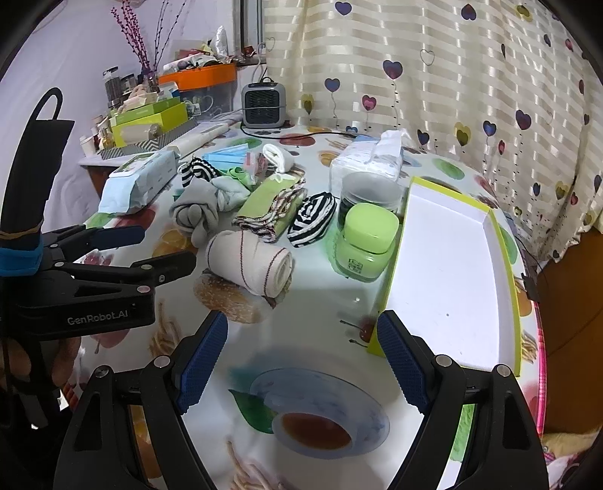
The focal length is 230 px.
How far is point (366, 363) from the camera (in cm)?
16.6
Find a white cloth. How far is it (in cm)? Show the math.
Position in the image: (239, 257)
Edges: (237, 284), (258, 237)
Apparent size = √((258 − 237)² + (284 − 237)²) = 51 px
Actual size ≈ 4.4 cm
Depth = focal length × actual size / apparent size = 230 × 4.4 / 51 = 19.8 cm
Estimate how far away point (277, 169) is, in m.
0.30
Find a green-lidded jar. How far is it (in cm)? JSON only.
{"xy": [365, 245], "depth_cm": 19.1}
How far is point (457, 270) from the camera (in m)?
0.23
